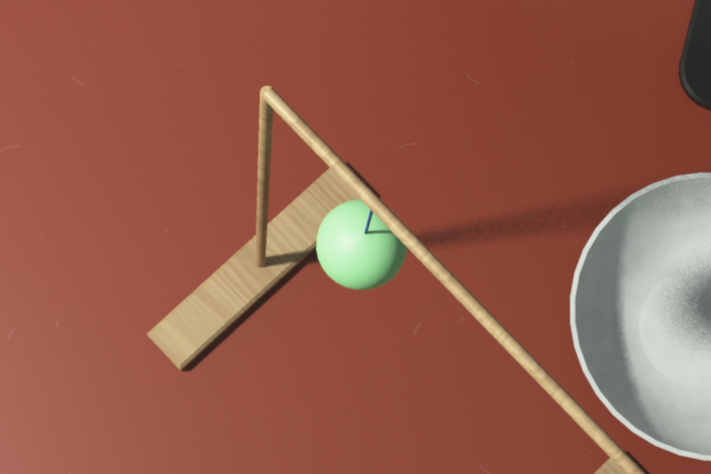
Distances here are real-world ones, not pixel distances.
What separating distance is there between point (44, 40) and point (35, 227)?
4.77 inches

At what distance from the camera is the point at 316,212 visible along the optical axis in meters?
1.235

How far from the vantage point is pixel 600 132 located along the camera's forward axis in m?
1.269

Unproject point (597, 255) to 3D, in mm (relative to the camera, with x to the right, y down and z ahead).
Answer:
(146, 11, 1213)

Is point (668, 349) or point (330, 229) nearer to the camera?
point (330, 229)

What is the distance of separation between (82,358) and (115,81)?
0.581ft

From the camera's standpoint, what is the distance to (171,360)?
1.215m

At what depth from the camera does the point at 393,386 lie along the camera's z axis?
48.30 inches

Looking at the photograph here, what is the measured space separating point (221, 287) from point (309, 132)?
368mm

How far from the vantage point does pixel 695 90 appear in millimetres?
1268

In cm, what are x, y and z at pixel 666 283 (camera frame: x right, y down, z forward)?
(19.3, 2.9, 124.6)

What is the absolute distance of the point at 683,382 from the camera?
1233 millimetres

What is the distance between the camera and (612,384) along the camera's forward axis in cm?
120.9

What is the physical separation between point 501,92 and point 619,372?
0.634 feet

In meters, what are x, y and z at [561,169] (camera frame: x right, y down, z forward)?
(0.129, -0.042, 1.262)

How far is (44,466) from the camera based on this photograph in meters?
1.205

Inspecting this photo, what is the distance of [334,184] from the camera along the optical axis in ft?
4.068

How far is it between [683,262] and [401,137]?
193 millimetres

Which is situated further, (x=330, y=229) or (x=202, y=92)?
(x=202, y=92)

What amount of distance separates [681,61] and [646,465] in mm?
257
